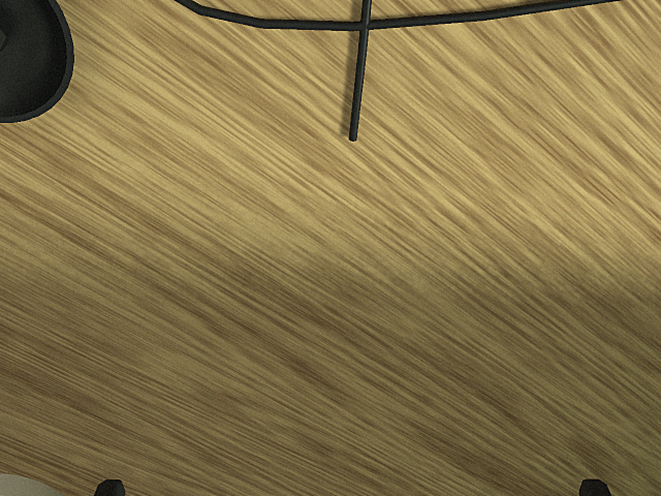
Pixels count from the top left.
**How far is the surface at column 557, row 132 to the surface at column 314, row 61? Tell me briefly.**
Somewhere around 12.0 cm.

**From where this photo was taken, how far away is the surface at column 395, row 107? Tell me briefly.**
That's 31.5 cm.

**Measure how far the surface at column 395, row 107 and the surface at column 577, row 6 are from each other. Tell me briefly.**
Around 8.8 cm.

